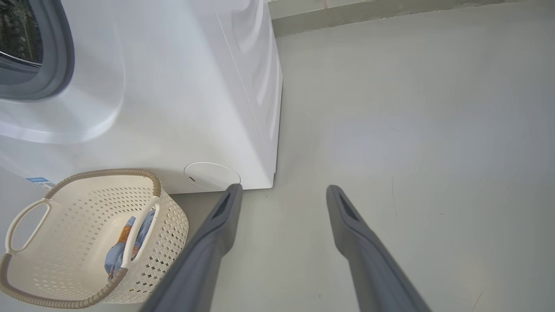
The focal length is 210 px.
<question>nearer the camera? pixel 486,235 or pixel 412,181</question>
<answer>Pixel 486,235</answer>
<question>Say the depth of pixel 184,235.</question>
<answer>16.2 inches</answer>
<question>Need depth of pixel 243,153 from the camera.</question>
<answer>13.4 inches</answer>
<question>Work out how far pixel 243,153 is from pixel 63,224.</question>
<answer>16.9 inches</answer>
